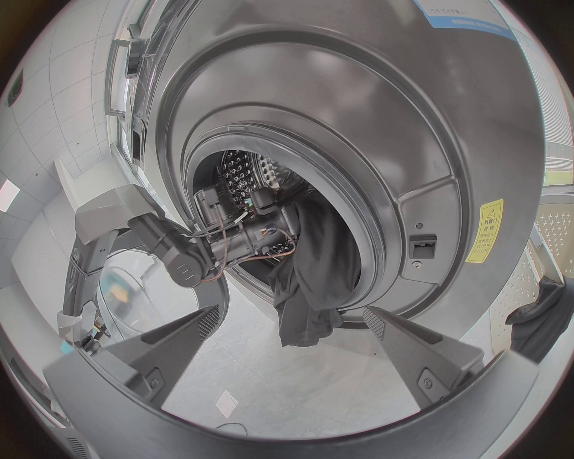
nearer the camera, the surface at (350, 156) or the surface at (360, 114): the surface at (360, 114)
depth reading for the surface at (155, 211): 7.2 inches
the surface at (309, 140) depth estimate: 3.8 inches
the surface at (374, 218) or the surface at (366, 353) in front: the surface at (374, 218)
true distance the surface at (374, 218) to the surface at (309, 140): 2.9 inches
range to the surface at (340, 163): 3.8 inches
